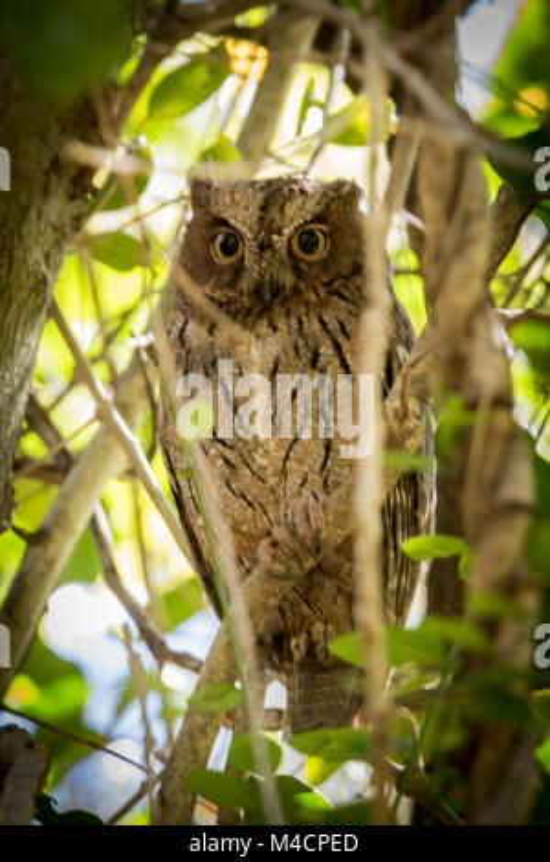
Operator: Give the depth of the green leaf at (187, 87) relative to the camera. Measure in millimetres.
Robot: 466 mm.
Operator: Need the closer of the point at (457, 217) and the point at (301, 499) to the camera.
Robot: The point at (457, 217).
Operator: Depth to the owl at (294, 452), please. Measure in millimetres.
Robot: 507 mm.
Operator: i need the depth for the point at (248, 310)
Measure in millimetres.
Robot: 514 mm.
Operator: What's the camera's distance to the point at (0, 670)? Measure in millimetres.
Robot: 460 mm.
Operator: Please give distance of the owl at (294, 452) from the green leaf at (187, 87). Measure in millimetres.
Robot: 141 mm.
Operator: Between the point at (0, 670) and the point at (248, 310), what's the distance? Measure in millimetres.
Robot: 165 mm.
